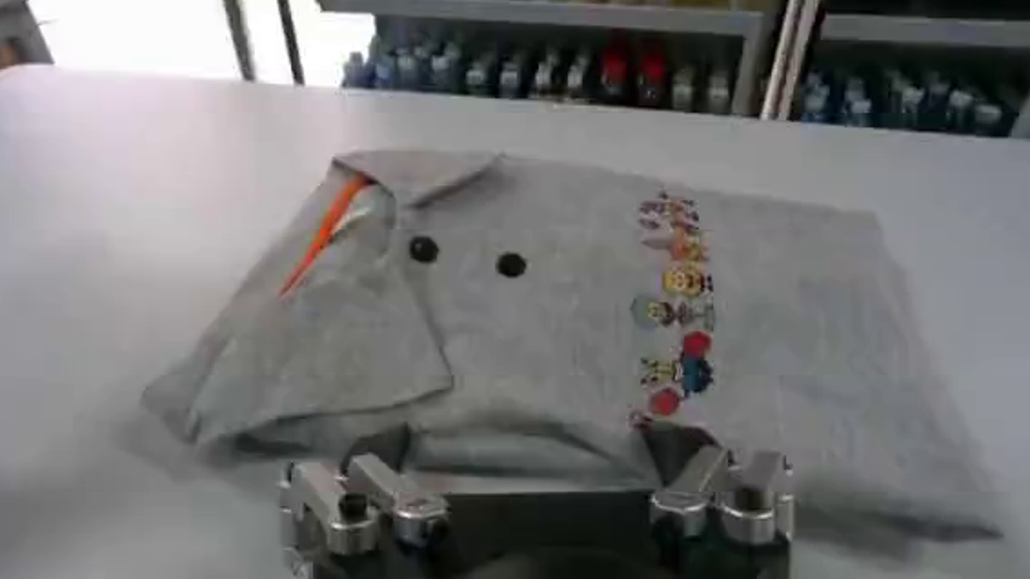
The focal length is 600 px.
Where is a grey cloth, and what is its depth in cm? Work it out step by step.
Pixel: (701, 308)
Edge pixels: (242, 287), (929, 366)
Apparent size = √((929 − 242)² + (366 − 287)²) = 692 px
Real size ≈ 31.3 cm
Distance = focal length × real size / apparent size = 600 × 31.3 / 692 = 27.1 cm
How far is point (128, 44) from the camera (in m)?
2.17
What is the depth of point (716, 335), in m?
0.25
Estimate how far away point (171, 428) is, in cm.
23.5
